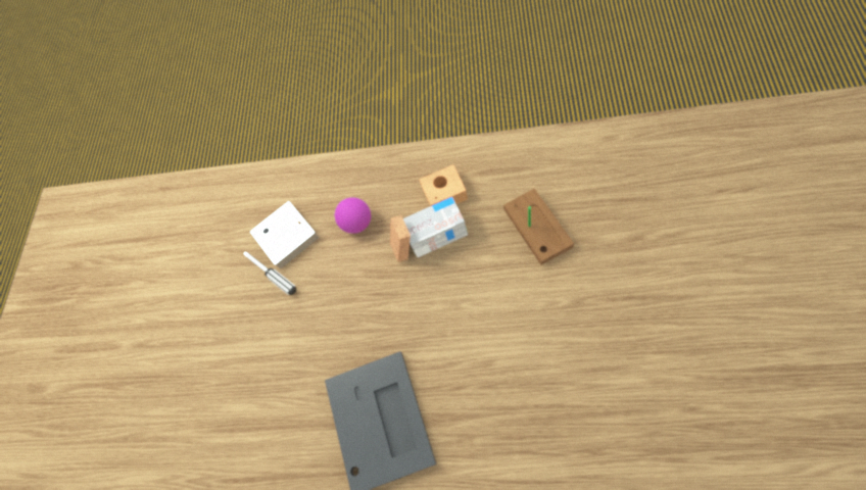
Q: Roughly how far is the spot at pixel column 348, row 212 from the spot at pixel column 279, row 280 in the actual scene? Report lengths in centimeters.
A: 18.0 cm
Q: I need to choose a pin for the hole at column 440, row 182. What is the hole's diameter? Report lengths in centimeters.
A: 2.7 cm
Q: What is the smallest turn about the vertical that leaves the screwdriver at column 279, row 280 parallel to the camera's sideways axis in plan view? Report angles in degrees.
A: 38 degrees
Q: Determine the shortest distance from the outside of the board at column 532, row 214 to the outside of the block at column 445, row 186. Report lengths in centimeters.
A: 7.0 cm
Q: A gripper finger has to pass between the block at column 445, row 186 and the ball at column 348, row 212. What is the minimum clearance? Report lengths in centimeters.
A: 10.6 cm
